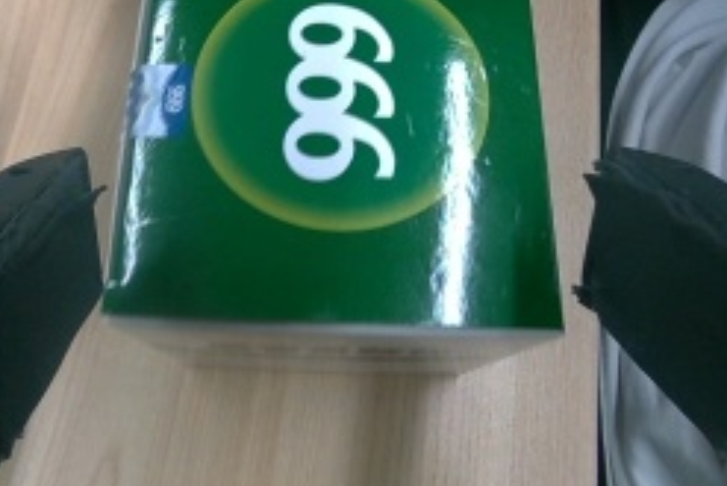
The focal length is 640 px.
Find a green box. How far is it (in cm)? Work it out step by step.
Location: (334, 207)
Edge pixels: (123, 132), (544, 143)
Apparent span = √((544 - 123)² + (143 - 132)²) = 421 px
True span ≈ 7.3 cm
Distance = focal length · true span / apparent span = 640 · 7.3 / 421 = 11.1 cm
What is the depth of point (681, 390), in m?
0.080
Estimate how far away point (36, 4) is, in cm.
21.6
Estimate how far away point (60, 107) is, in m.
0.203
